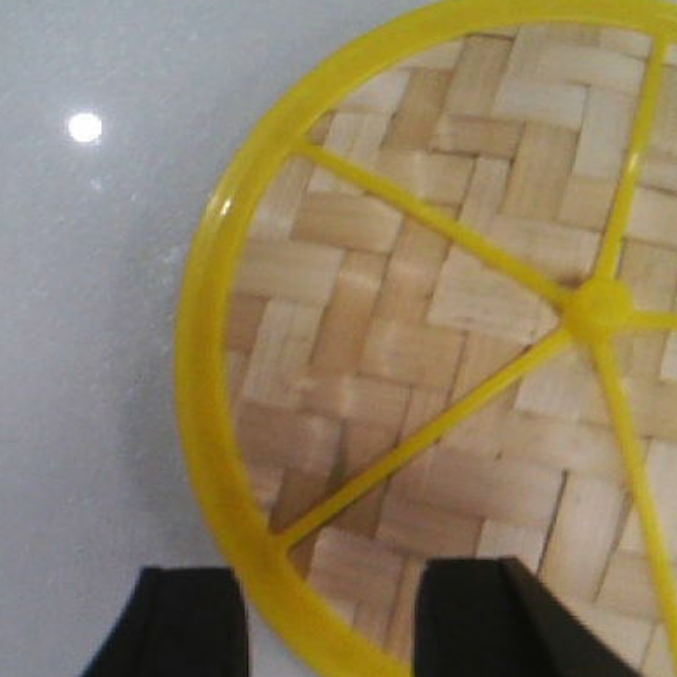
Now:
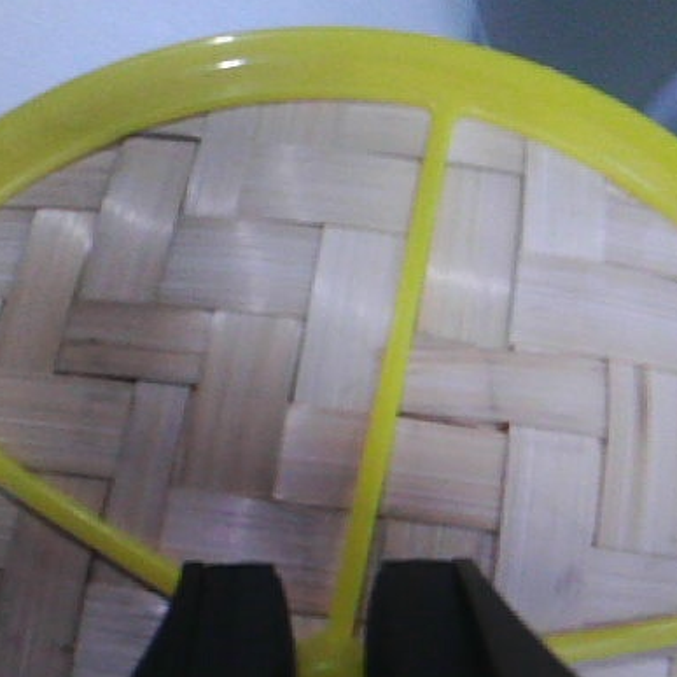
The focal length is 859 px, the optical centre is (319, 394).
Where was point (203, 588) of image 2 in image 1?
on the gripper
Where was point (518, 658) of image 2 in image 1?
on the gripper
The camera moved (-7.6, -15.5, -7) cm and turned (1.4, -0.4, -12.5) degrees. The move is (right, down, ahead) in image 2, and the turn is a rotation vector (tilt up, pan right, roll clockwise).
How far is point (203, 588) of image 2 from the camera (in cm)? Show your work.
In image 1: it moves with the camera, so can't triangulate
Depth by eye ≈ 10.4 cm
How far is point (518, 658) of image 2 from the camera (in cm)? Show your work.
In image 1: it moves with the camera, so can't triangulate
Depth by eye ≈ 8.9 cm
